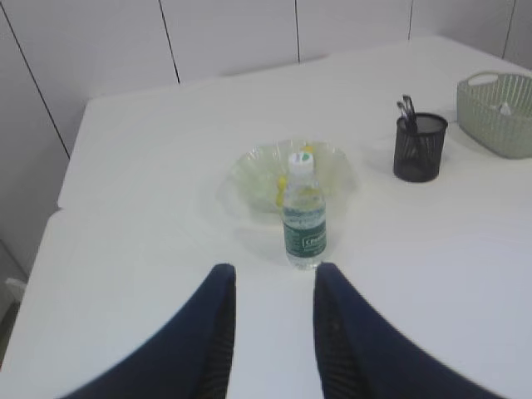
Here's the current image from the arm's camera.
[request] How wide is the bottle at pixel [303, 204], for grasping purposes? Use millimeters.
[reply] For the bottle at pixel [303, 204], the width is 50 mm.
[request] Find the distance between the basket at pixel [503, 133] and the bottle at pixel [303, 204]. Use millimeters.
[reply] Measured point to point, the basket at pixel [503, 133] and the bottle at pixel [303, 204] are 436 mm apart.
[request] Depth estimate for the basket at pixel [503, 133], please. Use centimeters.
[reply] Seen from the camera, the basket at pixel [503, 133] lies at a depth of 69.9 cm.
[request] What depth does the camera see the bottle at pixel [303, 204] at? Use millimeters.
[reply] The distance between the lens and the bottle at pixel [303, 204] is 476 mm.
